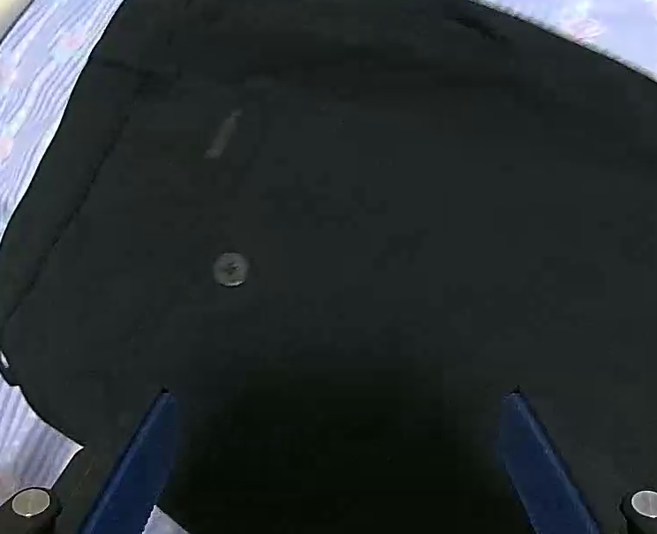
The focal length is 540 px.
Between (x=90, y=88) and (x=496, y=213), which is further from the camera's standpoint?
(x=90, y=88)

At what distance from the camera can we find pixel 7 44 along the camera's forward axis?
31.3cm

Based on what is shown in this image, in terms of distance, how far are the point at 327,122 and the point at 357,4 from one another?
63mm

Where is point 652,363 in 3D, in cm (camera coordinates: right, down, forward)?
(13.2, 4.1, 19.3)

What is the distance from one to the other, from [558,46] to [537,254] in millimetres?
105

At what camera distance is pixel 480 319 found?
0.207 meters

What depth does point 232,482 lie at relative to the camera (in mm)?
197

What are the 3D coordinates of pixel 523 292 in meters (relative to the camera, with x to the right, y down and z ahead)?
(0.077, 0.011, 0.208)

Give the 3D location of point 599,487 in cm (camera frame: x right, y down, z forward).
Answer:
(4.3, 3.6, 7.5)

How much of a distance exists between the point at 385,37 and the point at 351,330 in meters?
0.139

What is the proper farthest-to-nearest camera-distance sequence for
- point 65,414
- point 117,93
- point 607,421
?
point 117,93, point 65,414, point 607,421

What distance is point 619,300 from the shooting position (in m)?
0.202

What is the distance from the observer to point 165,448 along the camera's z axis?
0.101 m

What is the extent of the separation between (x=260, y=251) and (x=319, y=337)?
0.141ft

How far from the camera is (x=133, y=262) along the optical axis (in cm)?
22.8

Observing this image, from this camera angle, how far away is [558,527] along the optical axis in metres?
0.079

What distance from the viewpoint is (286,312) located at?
0.707 feet

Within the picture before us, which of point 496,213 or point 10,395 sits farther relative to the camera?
point 10,395

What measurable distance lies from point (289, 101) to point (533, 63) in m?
0.118

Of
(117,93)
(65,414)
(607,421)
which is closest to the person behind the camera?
(607,421)

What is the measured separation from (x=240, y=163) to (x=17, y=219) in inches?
4.65

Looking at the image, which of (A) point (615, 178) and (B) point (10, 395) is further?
(B) point (10, 395)

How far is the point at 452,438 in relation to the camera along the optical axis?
194 millimetres
